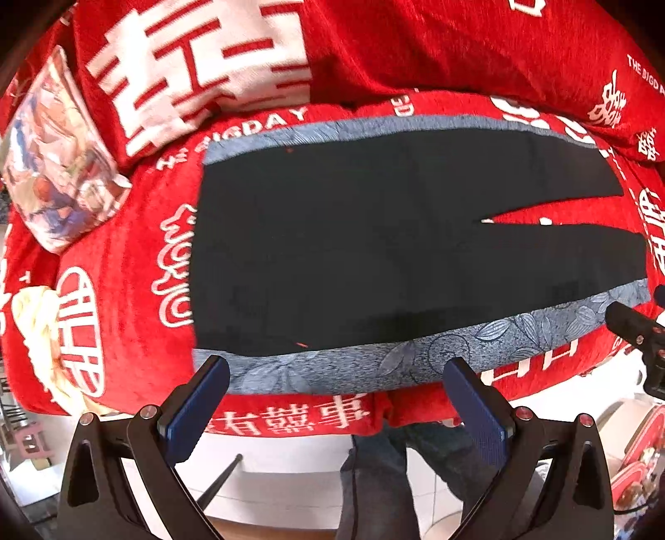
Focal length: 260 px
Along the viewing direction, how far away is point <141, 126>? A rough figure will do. about 28 cm
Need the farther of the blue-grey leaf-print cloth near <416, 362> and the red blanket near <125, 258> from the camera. the red blanket
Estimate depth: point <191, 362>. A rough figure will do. about 28 cm
